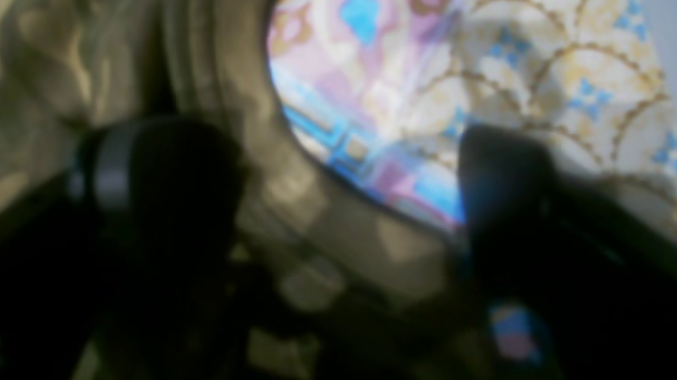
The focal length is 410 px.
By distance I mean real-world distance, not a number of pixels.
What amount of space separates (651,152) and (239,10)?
122 mm

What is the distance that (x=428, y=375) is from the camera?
96 millimetres

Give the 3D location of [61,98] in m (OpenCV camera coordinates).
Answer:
(-0.068, -0.023, 0.097)

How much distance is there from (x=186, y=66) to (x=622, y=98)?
4.84 inches

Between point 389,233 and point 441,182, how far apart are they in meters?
0.03

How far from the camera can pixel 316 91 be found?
0.12m

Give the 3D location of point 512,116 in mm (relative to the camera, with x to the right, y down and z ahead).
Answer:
(51, -22, 123)

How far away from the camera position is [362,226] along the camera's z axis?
0.319 ft

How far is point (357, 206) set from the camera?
10.2 centimetres

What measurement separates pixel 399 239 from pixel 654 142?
86 mm

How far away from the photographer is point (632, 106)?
12.3 cm

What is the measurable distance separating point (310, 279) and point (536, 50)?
9.4 cm

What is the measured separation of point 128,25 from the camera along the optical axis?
0.312ft

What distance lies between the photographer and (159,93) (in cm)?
9.6

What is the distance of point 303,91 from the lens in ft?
0.40

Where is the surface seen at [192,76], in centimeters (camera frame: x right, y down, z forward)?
(-3.4, -2.6, 9.3)

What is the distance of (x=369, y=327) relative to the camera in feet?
0.32
